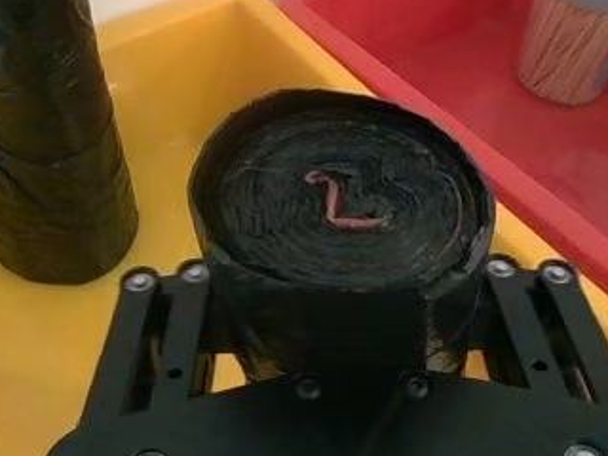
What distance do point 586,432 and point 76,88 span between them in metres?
0.19

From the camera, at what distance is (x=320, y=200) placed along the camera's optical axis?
0.435 feet

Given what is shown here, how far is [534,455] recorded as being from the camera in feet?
0.36

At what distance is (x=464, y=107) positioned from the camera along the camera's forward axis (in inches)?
14.54

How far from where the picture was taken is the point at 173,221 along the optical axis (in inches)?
12.67

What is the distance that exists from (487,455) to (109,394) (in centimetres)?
6.3

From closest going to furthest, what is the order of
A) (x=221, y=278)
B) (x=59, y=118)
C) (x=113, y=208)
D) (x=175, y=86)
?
(x=221, y=278) < (x=59, y=118) < (x=113, y=208) < (x=175, y=86)

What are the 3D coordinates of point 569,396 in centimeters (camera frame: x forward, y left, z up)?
(13.1, -4.6, -2.9)

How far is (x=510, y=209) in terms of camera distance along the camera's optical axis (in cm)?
24.7

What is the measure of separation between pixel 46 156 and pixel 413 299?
17.4 centimetres

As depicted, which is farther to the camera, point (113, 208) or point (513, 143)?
point (513, 143)

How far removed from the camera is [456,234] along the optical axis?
128mm

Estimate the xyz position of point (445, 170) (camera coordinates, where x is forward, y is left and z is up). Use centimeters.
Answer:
(13.8, -2.6, 1.1)

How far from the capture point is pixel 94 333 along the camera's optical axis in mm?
291

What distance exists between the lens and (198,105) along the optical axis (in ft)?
1.11

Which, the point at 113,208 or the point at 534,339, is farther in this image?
the point at 113,208

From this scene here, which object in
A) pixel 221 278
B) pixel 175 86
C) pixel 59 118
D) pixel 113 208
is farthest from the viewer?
pixel 175 86

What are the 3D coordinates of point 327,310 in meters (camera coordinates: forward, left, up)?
(0.119, -0.004, -0.013)

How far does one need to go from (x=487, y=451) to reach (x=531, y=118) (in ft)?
0.93

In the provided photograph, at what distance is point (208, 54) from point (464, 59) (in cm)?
14.6

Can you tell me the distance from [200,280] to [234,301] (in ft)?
0.08

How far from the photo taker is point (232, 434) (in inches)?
4.50

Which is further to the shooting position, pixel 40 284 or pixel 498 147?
pixel 498 147
